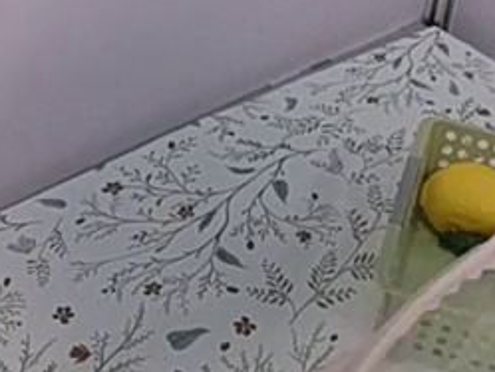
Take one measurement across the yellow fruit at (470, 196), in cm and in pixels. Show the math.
Actual span: about 6.1 cm
Opposite edges: (468, 233), (472, 163)
Span in the image = sqrt((472 - 468)^2 + (233 - 163)^2) = 70 px
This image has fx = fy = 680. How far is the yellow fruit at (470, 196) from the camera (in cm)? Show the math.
Depth = focal length * actual span / span in the image = 680 * 6.1 / 70 = 59.3 cm
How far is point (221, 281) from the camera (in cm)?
54.2
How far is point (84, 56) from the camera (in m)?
0.573
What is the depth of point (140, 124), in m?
0.666
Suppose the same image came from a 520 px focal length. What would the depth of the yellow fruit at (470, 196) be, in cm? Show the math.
Depth = focal length * actual span / span in the image = 520 * 6.1 / 70 = 45.3 cm
